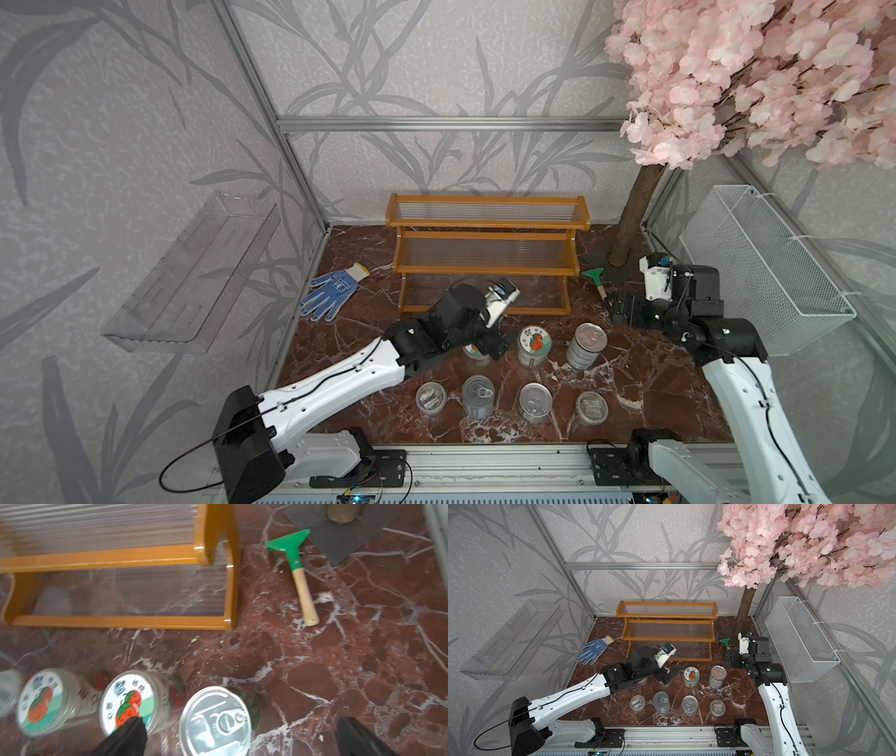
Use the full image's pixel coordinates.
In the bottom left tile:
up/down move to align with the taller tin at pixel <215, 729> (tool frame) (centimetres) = 10.9 down
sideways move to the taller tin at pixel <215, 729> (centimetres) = 2.7 left
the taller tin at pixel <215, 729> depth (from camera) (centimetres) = 20.9
